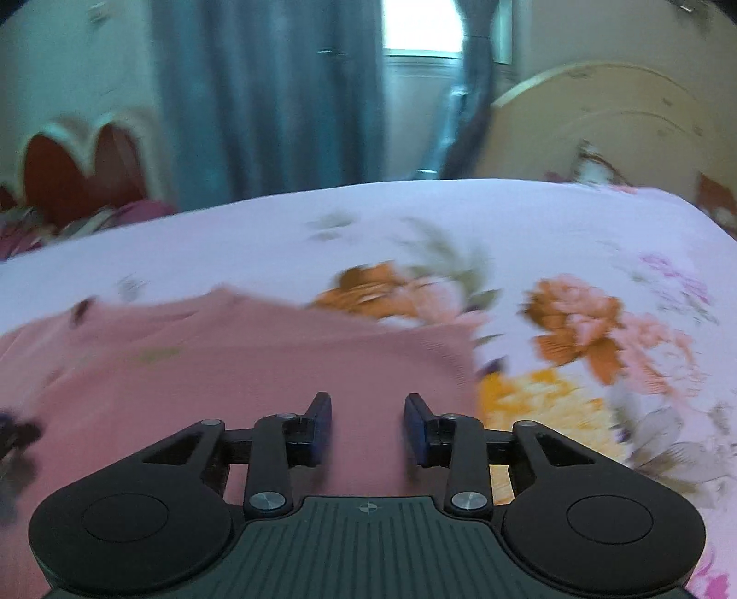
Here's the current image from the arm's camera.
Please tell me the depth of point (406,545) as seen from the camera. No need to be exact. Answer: 0.05 m
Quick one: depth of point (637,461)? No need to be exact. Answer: 0.14 m
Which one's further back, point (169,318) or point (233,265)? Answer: Point (233,265)
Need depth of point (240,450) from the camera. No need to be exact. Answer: 0.09 m
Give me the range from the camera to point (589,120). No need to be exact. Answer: 0.94 m
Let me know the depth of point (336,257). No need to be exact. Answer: 0.31 m
